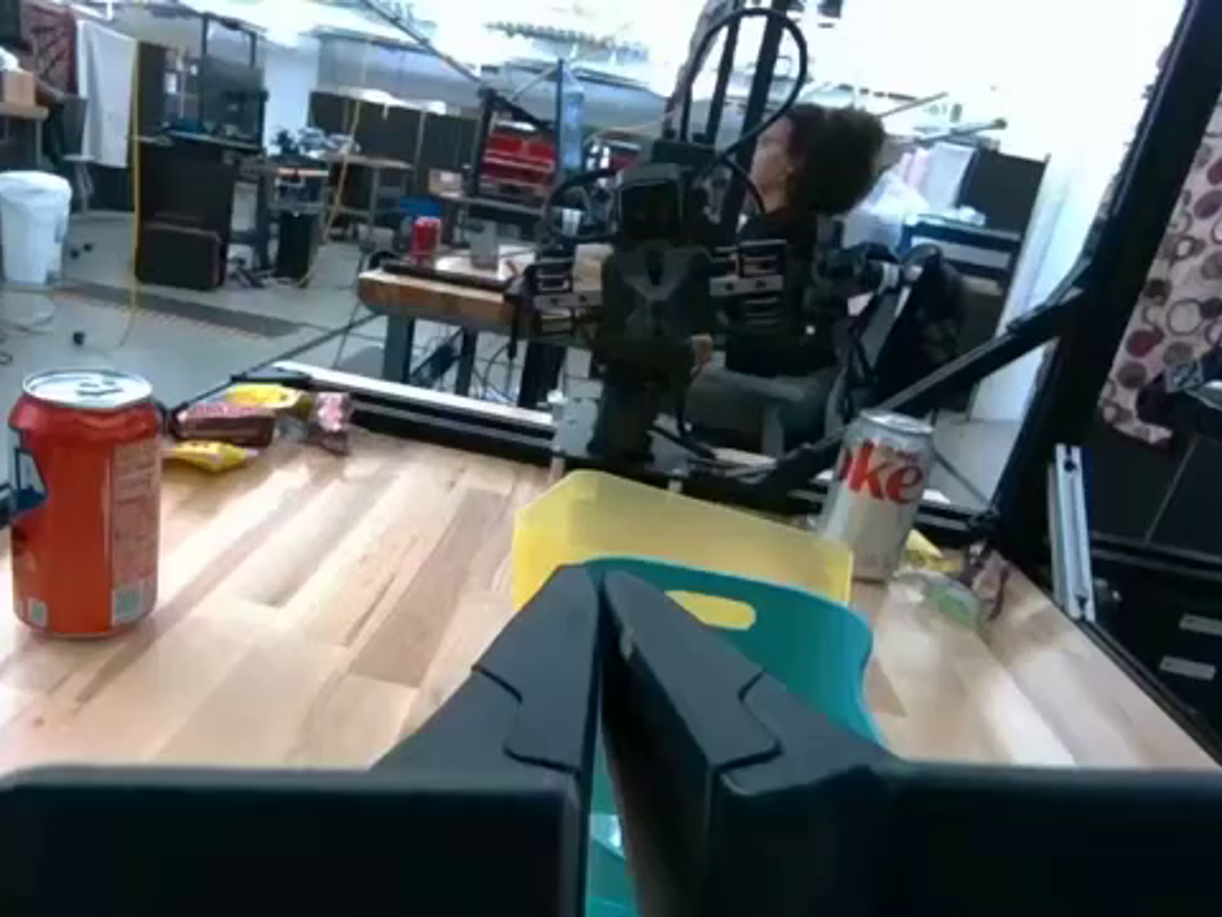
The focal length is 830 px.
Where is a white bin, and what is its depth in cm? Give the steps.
Pixel: (31, 192)
Endpoints: (31, 171), (31, 284)
Apparent size = 284 − 171 = 113 px
True size ≈ 62.5 cm
Distance from the camera = focal length × true size ÷ apparent size = 830 × 62.5 ÷ 113 = 459.1 cm
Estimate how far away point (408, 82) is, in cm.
536.2
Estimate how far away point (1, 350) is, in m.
3.725
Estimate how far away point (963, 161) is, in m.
4.472
